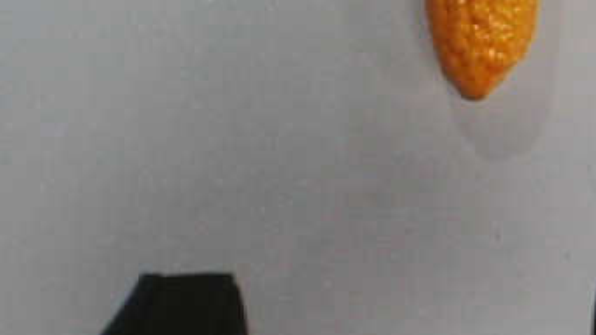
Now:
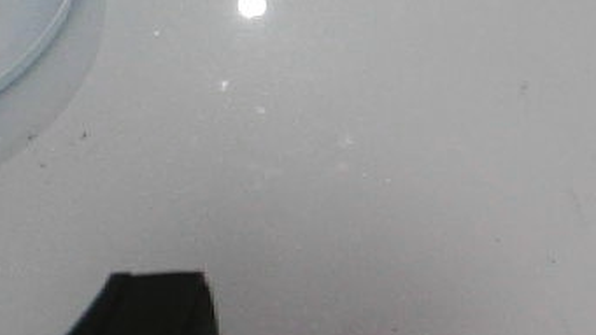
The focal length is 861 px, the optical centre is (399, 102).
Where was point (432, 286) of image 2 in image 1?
[417, 299]
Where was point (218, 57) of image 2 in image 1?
[126, 24]
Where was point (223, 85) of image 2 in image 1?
[137, 61]
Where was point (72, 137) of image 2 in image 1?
out of view
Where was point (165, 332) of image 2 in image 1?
on the gripper
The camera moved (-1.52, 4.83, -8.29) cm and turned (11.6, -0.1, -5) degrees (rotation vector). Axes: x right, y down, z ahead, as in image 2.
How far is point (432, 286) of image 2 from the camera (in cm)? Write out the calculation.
Same point in image 1: (417, 299)
Lens distortion: small
Corrected for the turn = (417, 299) rotated by (-11.6, 0.1, 5) degrees = (393, 495)
Disparity in y = 495 - 286 = 209 px
Pixels from centre = 495 - 102 = 393 px
Depth = (focal length · move down - pixels from centre · move ahead) / disparity = (861 · 4.83 - 393 · (-8.29)) / 209 = (4158.63 - (-3257.97)) / 209 = 7416.6 / 209 = 35.5 cm
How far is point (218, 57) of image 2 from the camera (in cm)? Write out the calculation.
Same point in image 1: (126, 24)
Lens distortion: small
Corrected for the turn = (126, 24) rotated by (-11.6, 0.1, 5) degrees = (128, 175)
Disparity in y = 175 - 57 = 118 px
Pixels from centre = 175 - 102 = 73 px
Depth = (focal length · move down - pixels from centre · move ahead) / disparity = (861 · 4.83 - 73 · (-8.29)) / 118 = (4158.63 - (-605.17)) / 118 = 4763.8 / 118 = 40.4 cm
